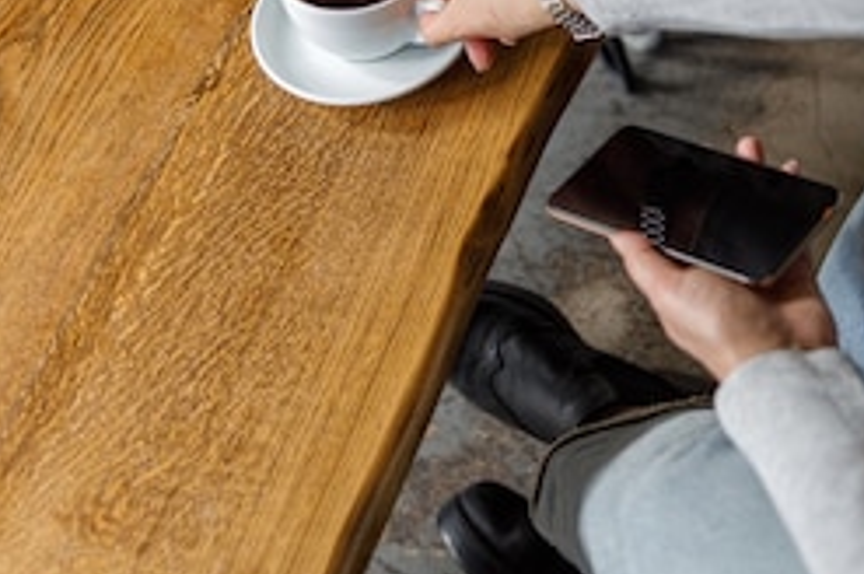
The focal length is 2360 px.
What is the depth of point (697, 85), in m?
2.038
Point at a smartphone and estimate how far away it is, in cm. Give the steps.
Location: (697, 204)
Endpoints: (568, 180), (820, 225)
Span in the image = sqrt((820 - 568)**2 + (225 - 180)**2) = 256 px
Physical span ~ 15.1 cm
Distance = focal length * physical span / span in the image = 2360 * 15.1 / 256 = 139.2 cm
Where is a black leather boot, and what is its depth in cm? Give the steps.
Location: (547, 369)
Endpoints: (466, 341), (694, 393)
Span in the image = sqrt((694 - 466)**2 + (393 - 341)**2) = 234 px
Physical span ~ 16.9 cm
Distance = focal length * physical span / span in the image = 2360 * 16.9 / 234 = 170.4 cm
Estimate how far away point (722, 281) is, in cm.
133.5
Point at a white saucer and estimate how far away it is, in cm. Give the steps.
Location: (337, 71)
Endpoints: (253, 43), (428, 82)
Span in the image = sqrt((428 - 253)**2 + (82 - 43)**2) = 179 px
Physical span ~ 10.7 cm
Distance = focal length * physical span / span in the image = 2360 * 10.7 / 179 = 141.1 cm
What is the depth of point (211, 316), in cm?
131.4
